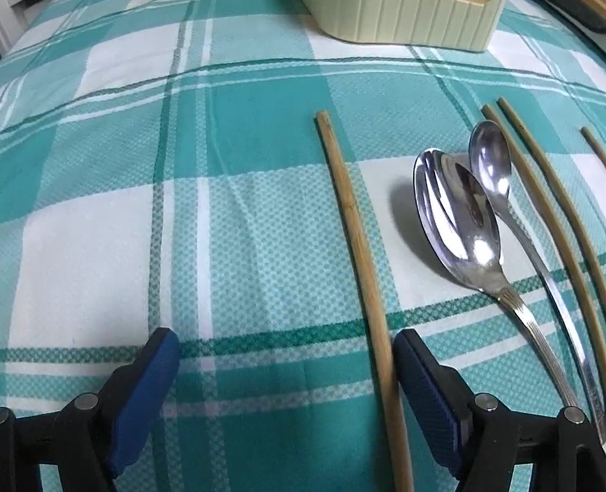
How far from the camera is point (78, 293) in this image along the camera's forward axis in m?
0.122

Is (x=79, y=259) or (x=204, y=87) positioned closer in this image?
(x=79, y=259)

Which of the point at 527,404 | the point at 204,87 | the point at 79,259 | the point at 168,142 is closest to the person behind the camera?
the point at 527,404

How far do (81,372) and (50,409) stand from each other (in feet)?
0.079

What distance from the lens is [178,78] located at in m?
0.188

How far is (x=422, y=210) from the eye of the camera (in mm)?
126

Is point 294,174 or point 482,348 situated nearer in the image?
point 482,348

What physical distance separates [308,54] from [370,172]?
112 mm

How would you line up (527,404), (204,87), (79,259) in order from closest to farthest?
1. (527,404)
2. (79,259)
3. (204,87)

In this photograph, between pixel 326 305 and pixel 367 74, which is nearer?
pixel 326 305

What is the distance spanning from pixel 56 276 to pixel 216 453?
105 mm

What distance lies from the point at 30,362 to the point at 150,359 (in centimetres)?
7.7

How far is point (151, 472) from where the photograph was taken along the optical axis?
0.302ft

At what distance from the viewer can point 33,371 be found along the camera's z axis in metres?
0.103

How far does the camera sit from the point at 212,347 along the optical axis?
0.381ft

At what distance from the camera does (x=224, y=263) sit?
132 mm

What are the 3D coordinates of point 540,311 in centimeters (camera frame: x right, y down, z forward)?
(11.0, 3.0, 12.5)

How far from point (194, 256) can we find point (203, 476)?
3.40 inches

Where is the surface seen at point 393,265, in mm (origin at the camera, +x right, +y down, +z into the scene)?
(37, 8, 134)

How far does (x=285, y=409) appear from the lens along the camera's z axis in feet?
0.352

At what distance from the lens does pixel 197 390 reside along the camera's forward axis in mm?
108

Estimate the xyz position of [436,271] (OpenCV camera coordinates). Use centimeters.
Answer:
(5.6, 1.0, 13.4)

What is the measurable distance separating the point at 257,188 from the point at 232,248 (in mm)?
31
